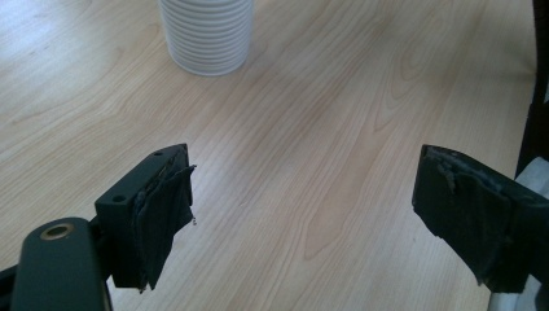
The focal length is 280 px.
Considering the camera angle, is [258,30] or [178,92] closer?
[178,92]

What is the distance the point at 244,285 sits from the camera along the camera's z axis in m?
0.17

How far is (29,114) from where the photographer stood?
0.20m

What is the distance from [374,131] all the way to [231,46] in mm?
141

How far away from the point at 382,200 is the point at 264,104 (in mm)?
123

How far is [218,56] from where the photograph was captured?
225 millimetres

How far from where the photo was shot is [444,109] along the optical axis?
0.888 feet

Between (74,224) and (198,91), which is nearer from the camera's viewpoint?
(74,224)

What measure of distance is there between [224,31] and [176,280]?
172 millimetres

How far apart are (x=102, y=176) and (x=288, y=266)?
139 mm

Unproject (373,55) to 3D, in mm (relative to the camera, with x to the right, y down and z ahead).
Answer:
(104, -103, 288)

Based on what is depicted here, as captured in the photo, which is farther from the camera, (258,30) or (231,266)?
(258,30)

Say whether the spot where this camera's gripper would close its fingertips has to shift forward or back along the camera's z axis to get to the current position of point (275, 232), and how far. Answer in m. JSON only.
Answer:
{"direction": "forward", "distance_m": 0.081}

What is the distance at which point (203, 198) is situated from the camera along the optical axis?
0.20 m

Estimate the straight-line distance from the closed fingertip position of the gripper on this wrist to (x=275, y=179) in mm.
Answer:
99

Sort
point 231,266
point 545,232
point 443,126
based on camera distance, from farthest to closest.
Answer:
point 443,126
point 231,266
point 545,232

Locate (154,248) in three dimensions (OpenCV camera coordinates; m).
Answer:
(-0.030, 0.024, 0.072)

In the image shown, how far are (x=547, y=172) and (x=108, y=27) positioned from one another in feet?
1.37

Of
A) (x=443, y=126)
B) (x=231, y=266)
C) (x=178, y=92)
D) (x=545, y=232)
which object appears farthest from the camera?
(x=443, y=126)

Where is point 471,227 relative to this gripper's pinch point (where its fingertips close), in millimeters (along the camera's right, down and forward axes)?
(42, 12, -39)

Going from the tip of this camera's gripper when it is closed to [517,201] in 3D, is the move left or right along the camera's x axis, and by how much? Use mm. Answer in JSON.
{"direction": "right", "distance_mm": 44}

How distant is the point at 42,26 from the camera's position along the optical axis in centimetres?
23.8

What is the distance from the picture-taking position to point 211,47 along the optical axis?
214 millimetres

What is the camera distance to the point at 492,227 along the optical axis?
6.7 cm

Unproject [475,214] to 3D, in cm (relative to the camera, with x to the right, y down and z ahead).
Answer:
(5.2, 1.5, 7.2)

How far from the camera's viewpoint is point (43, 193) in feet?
0.59

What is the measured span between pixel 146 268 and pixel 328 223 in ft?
0.50
